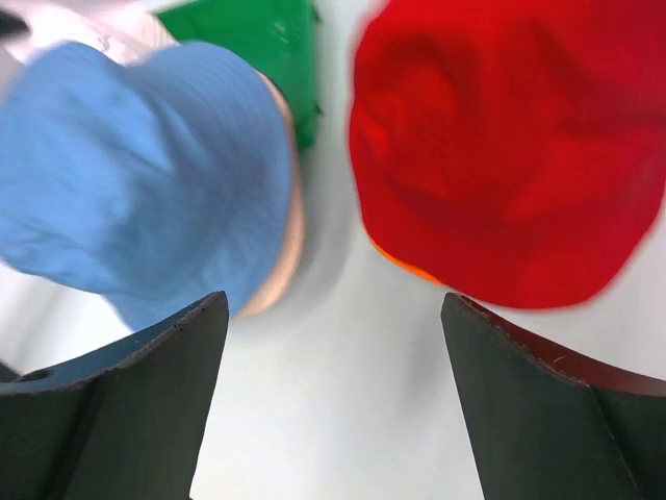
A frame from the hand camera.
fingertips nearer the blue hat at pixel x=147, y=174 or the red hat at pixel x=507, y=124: red hat
